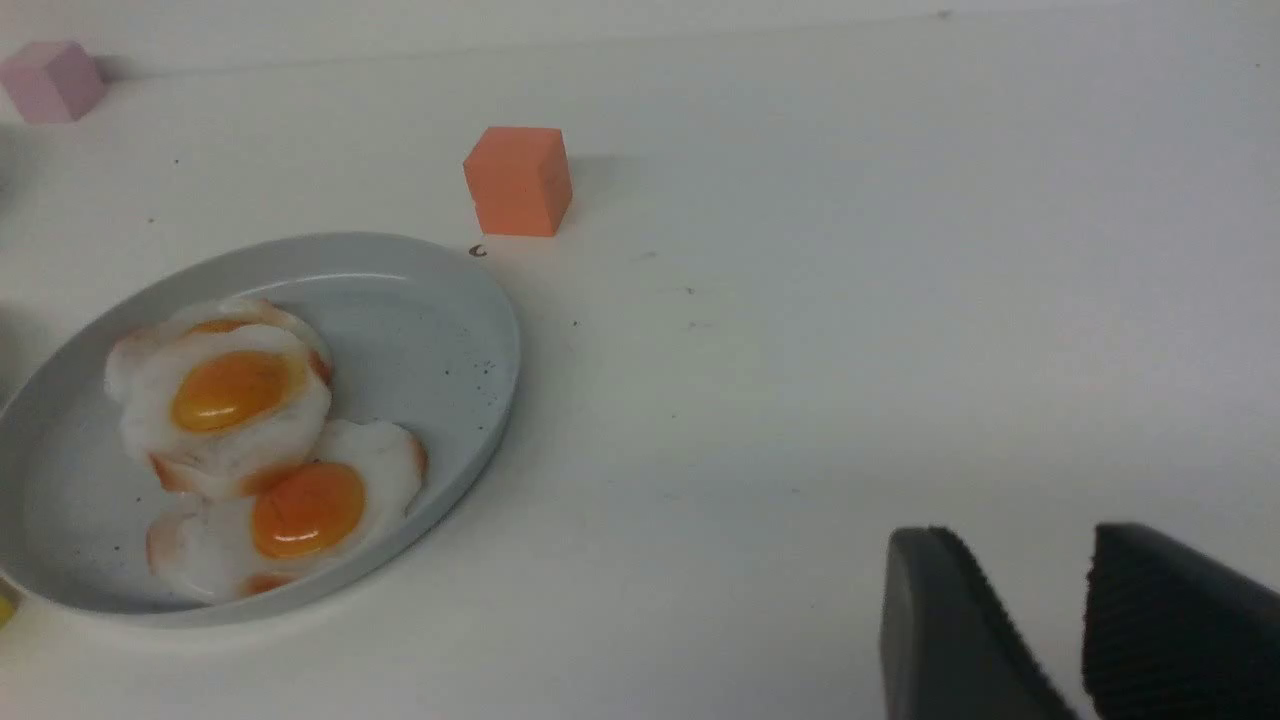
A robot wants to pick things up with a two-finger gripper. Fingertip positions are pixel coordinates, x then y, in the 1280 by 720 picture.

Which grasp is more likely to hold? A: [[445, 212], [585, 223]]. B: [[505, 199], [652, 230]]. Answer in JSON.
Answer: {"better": "A", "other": "finger_hits_object"}

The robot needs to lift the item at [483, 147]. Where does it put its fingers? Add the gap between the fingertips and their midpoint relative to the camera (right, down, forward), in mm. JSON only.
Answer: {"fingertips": [[449, 195], [596, 217]], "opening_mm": 76, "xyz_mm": [-63, -78, 415]}

